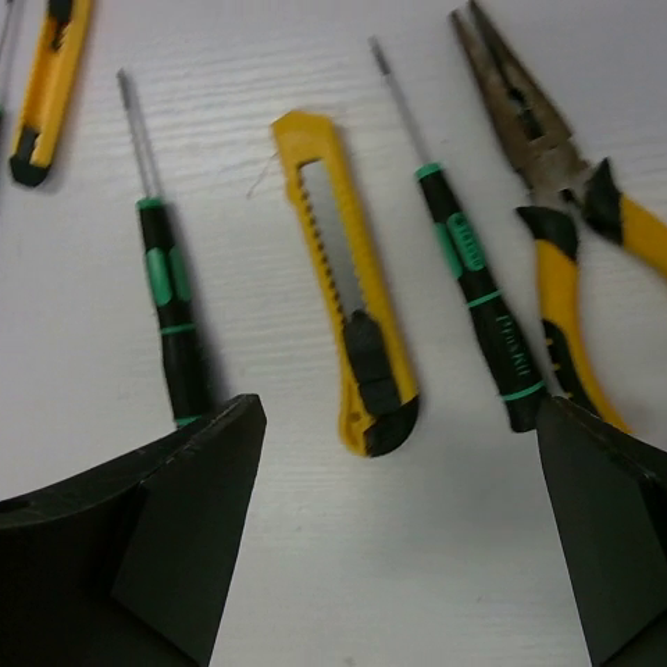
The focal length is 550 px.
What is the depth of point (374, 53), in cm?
18.9
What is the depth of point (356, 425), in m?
0.204
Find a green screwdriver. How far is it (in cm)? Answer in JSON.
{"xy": [480, 293], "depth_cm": 18.5}
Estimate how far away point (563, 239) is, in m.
0.179
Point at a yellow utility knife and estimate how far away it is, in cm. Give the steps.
Position in the image: (52, 61)
Edges: (26, 85), (71, 96)
Apparent size = √((71 − 26)² + (96 − 85)²) = 46 px
True size ≈ 1.6 cm
Distance from the camera = focal length × true size / apparent size = 550 × 1.6 / 46 = 19.1 cm
